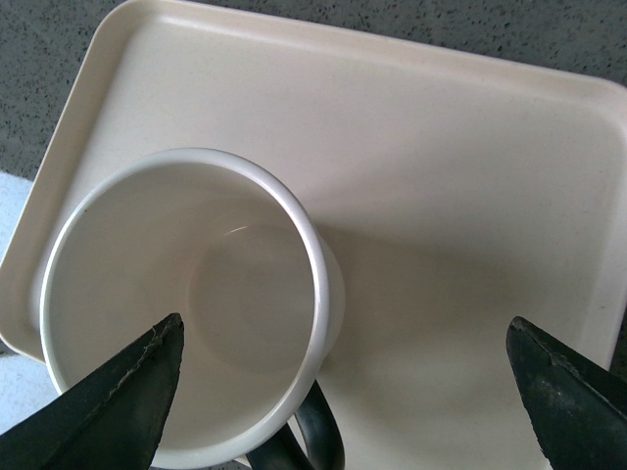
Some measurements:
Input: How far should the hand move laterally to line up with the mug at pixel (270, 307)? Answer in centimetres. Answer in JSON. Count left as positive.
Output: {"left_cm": 3.0}
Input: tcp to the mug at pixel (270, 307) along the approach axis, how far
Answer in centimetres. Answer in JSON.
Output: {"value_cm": 7.8}
